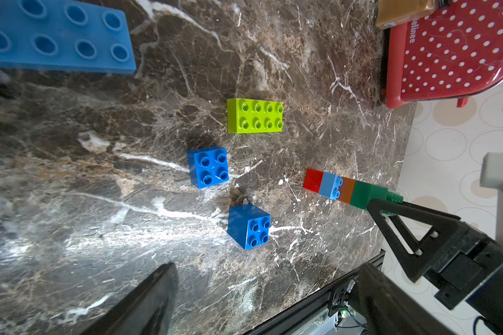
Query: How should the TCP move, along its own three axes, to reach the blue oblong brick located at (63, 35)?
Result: 11.1 centimeters left, 10.3 centimeters up and 6.0 centimeters forward
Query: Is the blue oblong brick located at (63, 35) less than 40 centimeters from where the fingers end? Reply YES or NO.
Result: YES
